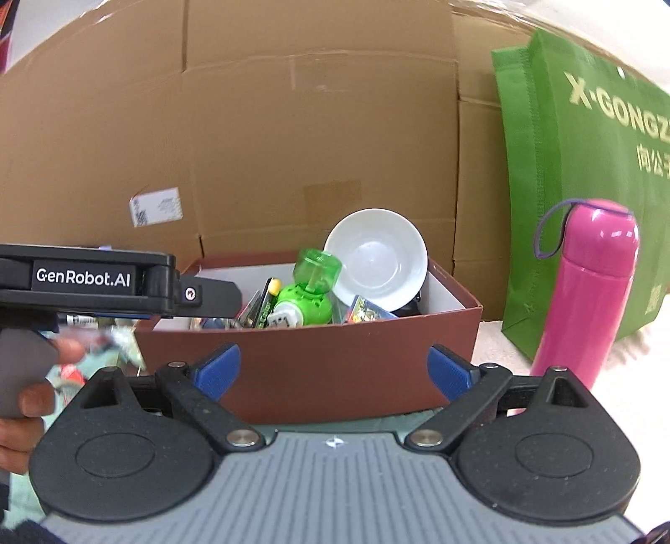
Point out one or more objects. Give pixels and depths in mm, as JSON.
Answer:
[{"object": "green bag", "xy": [586, 176], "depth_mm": 188}, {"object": "blue card pack", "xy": [369, 311], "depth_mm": 299}, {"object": "white bowl", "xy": [377, 257], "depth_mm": 329}, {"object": "green plug-in bottle", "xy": [304, 304], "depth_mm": 288}, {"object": "pink flask", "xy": [586, 289], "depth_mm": 140}]

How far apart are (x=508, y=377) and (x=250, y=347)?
6.83 inches

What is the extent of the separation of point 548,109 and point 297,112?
9.75 inches

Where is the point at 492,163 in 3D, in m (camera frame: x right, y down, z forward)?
(0.184, -0.134, 0.322)

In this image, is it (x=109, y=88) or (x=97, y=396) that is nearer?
(x=97, y=396)

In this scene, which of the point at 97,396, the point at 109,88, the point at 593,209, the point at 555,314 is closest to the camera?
the point at 97,396

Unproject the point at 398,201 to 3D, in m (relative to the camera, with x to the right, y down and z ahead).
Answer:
(0.068, -0.083, 0.340)

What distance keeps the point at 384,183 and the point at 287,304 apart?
0.551 ft

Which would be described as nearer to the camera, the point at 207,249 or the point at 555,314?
the point at 555,314

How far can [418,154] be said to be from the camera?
12.61 inches

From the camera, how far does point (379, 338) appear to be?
0.215 meters

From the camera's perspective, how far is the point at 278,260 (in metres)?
0.354

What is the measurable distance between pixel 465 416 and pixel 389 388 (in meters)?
0.180

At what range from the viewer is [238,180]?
0.316 meters

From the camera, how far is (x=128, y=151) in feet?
0.937

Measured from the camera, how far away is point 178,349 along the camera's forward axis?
8.11 inches

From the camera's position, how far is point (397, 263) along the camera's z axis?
12.55 inches

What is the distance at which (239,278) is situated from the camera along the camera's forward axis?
13.92 inches
